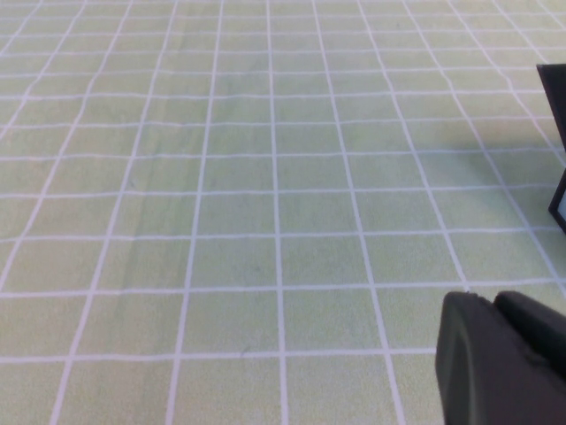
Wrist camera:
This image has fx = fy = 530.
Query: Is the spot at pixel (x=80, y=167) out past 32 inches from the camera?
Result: no
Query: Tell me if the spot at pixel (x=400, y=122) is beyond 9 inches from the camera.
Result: yes
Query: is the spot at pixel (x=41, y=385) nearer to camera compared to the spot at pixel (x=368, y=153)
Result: yes
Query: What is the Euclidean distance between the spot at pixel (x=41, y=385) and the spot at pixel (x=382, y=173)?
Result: 9.3 inches
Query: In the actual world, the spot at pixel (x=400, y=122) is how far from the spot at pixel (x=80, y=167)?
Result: 9.1 inches
